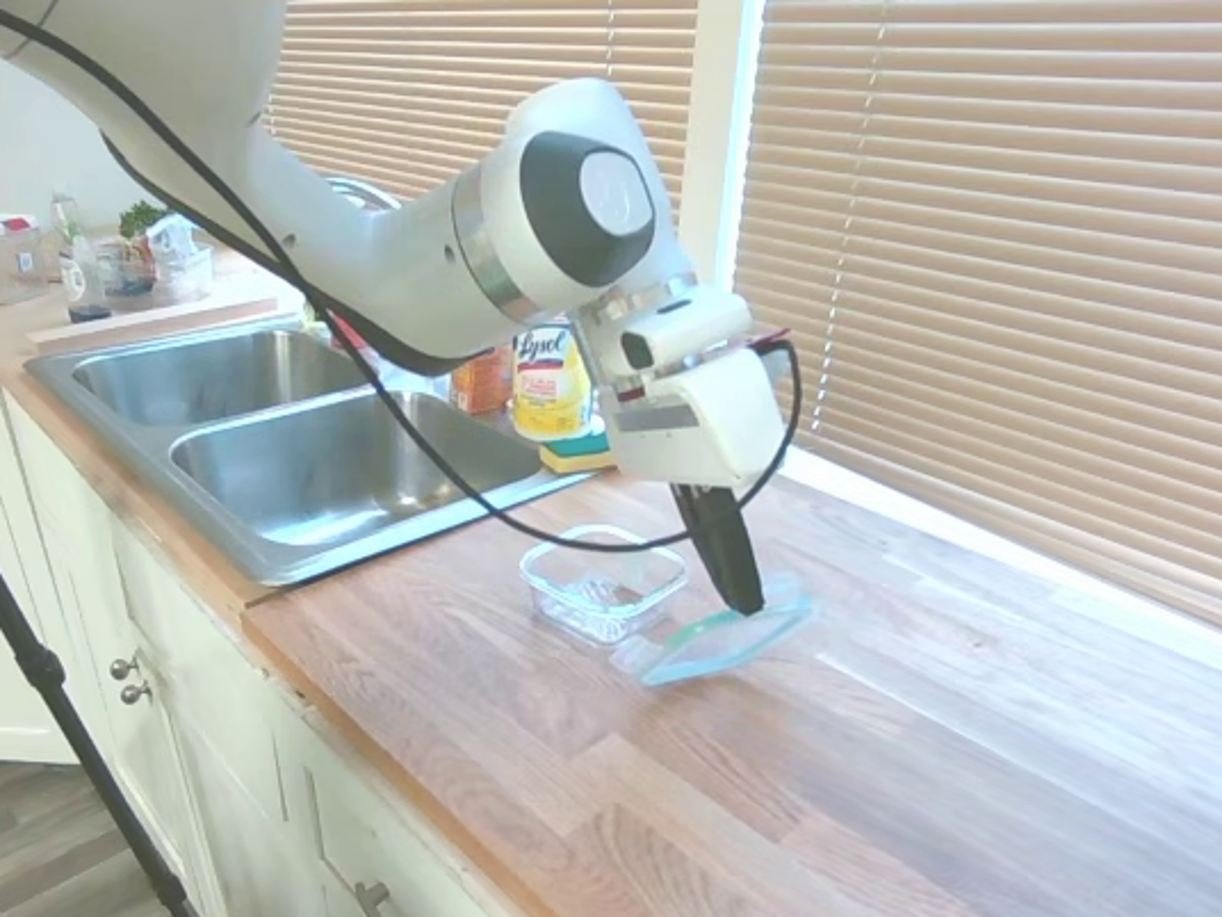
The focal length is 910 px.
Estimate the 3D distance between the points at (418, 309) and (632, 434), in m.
0.20
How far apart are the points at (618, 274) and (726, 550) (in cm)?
20.6
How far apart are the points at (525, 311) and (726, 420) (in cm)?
12.7
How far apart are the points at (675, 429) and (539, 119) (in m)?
0.20
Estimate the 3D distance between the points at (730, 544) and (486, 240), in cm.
25.9
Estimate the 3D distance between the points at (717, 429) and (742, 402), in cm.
2.1
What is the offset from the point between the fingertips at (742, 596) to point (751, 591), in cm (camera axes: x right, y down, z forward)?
0.4, -0.4, -0.9
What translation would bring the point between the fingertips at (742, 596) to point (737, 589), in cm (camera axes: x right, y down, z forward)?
-0.6, -0.5, -1.3
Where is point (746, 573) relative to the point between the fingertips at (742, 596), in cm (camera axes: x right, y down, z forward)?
0.0, -1.6, -1.4
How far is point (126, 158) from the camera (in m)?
0.40
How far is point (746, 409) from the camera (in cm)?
50.8
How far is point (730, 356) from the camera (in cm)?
51.5
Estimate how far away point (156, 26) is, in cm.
30.9
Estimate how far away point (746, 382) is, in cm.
50.9
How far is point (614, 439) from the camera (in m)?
0.68
